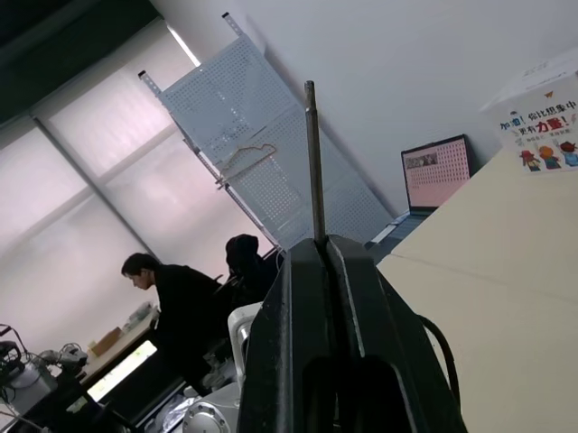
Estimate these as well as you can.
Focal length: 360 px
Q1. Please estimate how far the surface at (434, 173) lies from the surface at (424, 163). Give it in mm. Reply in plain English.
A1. Measured point to point, the surface at (434, 173) and the surface at (424, 163) are 59 mm apart.

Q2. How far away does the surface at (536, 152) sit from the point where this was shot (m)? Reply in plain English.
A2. Measured from the camera, the surface at (536, 152) is 0.568 m away.

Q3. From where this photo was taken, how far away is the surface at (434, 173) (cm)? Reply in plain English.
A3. In this image, the depth of the surface at (434, 173) is roughly 103.7 cm.

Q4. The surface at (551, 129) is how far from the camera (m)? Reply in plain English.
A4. The surface at (551, 129) lies at roughly 0.526 m from the camera.

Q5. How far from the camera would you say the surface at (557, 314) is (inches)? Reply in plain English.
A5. The distance between the lens and the surface at (557, 314) is 13.9 in.

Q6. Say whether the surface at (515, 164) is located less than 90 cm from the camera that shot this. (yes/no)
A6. yes

